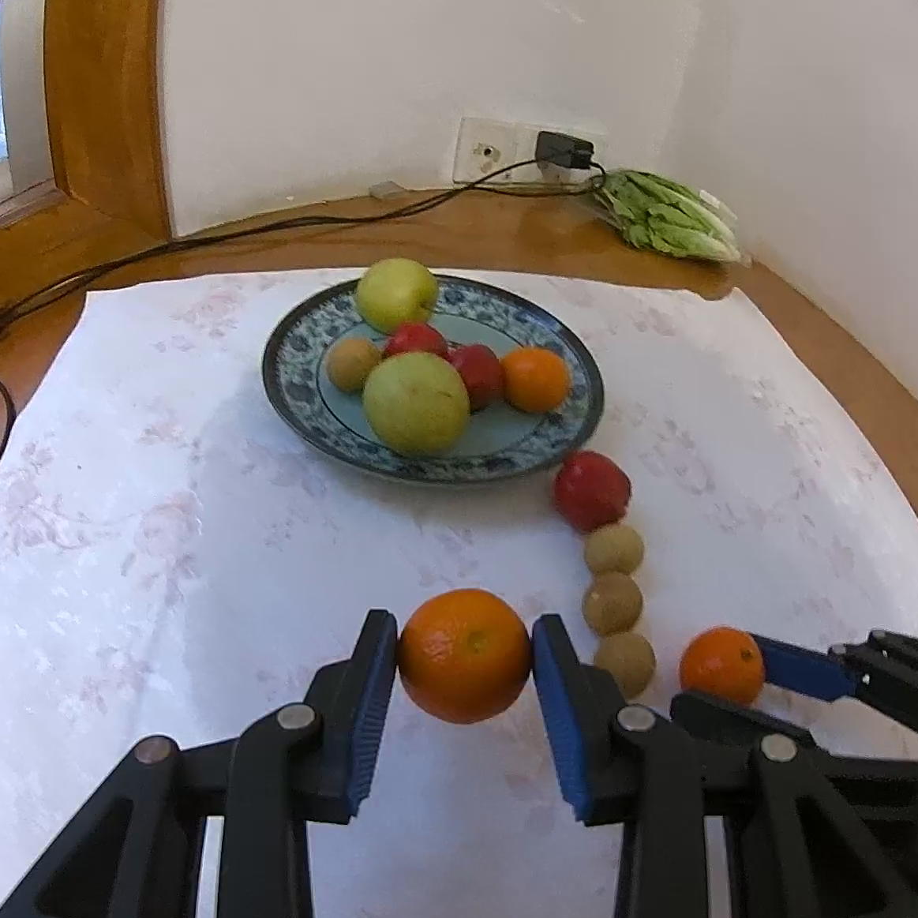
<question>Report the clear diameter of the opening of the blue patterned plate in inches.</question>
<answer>6</answer>
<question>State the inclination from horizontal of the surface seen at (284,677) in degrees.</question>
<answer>0</answer>
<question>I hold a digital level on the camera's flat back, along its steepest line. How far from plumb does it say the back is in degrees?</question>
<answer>47</answer>
